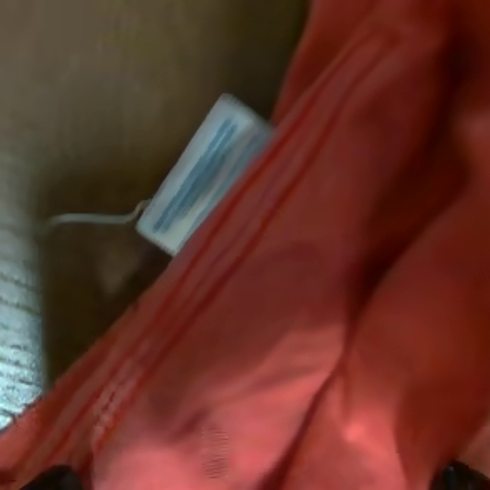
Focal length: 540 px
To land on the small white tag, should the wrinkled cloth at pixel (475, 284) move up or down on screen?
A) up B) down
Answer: A
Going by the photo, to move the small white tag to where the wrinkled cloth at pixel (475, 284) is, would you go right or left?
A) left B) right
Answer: B
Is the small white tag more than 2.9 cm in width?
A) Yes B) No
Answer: B
